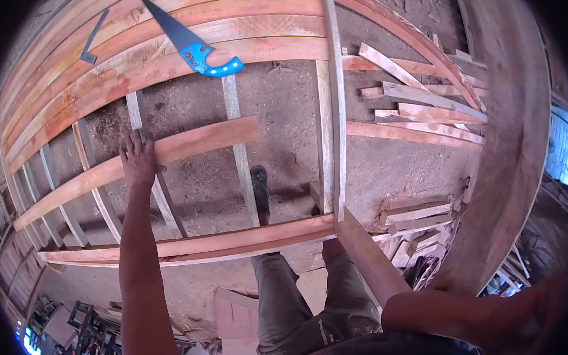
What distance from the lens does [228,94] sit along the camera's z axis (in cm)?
50.7

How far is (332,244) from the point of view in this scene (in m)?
0.823

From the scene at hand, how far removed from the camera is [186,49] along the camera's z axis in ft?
1.287

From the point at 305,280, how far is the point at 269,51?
1277 mm

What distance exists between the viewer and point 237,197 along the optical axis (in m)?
1.003

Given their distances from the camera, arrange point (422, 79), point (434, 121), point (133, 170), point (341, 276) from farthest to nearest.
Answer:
point (434, 121)
point (422, 79)
point (341, 276)
point (133, 170)

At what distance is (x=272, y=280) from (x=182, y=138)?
0.498 metres

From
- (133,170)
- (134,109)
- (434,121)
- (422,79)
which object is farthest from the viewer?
(434,121)

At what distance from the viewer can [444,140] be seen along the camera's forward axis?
3.633 ft

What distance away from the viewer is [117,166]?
0.461 m

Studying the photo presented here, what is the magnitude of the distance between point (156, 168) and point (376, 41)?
111.8 centimetres

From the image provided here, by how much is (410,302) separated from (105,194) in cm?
97.1

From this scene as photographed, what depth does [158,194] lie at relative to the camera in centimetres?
56.1

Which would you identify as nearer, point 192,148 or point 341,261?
point 192,148

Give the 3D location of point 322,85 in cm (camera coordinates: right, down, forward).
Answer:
(11.6, -27.8, 54.8)

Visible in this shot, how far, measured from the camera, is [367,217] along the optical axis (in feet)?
4.042

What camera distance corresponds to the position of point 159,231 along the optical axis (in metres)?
0.944

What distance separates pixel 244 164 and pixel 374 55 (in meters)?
0.793

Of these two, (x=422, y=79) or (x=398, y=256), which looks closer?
(x=422, y=79)

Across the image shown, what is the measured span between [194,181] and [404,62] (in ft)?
4.242

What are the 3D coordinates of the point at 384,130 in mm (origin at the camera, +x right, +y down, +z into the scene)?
(555, -266, 978)

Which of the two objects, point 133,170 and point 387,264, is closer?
point 133,170

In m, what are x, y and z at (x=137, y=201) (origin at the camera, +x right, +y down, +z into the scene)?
(-0.326, 0.048, 0.353)
